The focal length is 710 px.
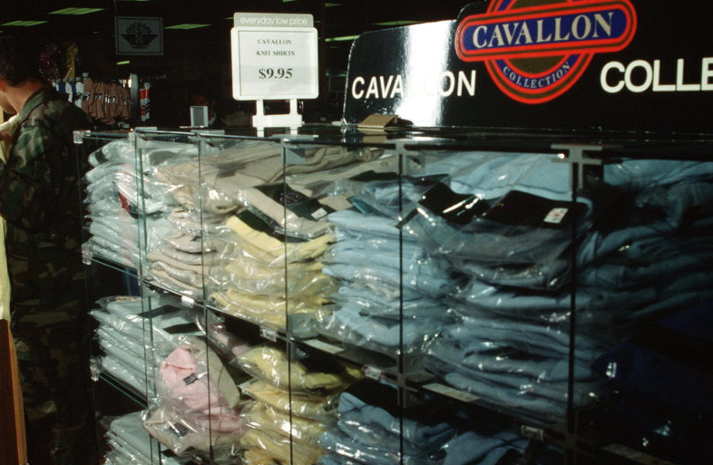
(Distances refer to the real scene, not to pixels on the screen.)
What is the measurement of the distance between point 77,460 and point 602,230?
2.83 m

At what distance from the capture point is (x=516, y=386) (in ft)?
3.81

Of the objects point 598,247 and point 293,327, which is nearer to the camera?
point 598,247

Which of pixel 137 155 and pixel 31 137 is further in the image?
pixel 31 137

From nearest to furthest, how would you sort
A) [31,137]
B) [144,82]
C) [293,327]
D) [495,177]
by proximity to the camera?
[495,177]
[293,327]
[31,137]
[144,82]

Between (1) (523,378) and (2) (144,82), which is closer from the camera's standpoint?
(1) (523,378)

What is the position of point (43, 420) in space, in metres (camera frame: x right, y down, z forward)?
(-1.39, 0.84, 3.19)

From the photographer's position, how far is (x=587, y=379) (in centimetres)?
106

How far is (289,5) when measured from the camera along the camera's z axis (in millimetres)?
12402

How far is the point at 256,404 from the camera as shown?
196 cm

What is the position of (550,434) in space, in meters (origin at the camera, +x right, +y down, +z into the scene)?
(0.29, 0.30, 1.05)

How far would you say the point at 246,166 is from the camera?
1958 mm

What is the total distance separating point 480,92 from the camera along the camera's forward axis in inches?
67.4

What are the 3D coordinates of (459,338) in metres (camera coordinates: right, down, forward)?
(0.18, 0.19, 1.26)

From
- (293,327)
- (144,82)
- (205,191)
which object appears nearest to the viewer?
(293,327)

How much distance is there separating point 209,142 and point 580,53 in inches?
41.7

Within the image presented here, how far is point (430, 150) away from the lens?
1.35 m

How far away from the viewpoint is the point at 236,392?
2052 mm

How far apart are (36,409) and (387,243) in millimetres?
2384

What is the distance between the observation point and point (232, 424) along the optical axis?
2057 millimetres

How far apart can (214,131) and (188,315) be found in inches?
28.0

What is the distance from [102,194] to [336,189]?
4.69 feet

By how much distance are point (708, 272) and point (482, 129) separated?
28.8 inches
